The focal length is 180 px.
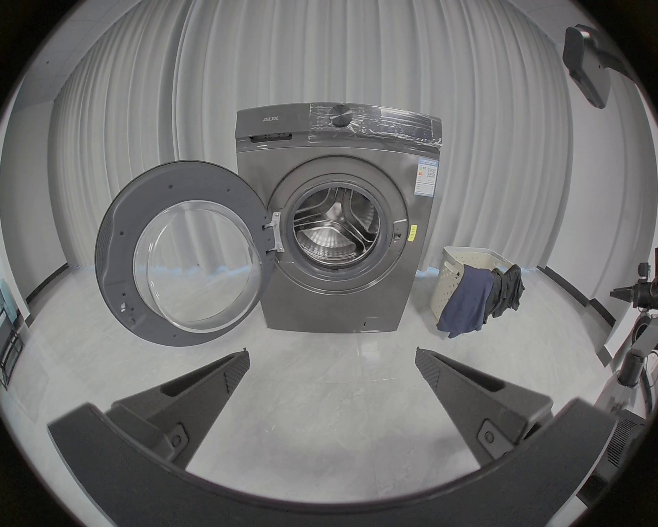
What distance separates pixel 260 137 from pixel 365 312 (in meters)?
0.699

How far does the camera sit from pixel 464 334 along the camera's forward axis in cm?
72.5

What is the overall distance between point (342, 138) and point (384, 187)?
7.10 inches

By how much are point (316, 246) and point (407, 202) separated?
0.433m

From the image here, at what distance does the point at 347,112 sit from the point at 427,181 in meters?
0.298

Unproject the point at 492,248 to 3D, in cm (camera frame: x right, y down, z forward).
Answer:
(134.4, -12.2, 114.4)

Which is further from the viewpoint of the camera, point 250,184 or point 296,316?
point 296,316

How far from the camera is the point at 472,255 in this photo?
818 millimetres

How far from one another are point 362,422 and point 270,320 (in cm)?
52.8

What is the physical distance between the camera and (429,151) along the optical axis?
1.362ft

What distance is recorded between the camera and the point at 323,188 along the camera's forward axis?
48.1cm

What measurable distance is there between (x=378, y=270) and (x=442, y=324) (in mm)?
428

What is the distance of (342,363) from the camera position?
0.640m

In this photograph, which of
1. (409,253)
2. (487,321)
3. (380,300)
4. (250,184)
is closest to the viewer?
(250,184)

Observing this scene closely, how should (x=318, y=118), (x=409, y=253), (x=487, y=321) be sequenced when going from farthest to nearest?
(x=487, y=321) → (x=409, y=253) → (x=318, y=118)

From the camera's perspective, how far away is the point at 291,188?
1.603 ft

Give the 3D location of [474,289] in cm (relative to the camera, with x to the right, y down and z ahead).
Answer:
(57.3, 10.5, 57.7)

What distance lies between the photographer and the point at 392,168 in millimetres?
447

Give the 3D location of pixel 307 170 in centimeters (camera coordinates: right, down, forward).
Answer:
(-6.1, -25.9, 46.2)

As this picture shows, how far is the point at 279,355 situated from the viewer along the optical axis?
2.182 ft

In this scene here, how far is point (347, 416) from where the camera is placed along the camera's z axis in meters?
0.462

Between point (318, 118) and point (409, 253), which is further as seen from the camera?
point (409, 253)

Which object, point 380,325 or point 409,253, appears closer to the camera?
point 409,253
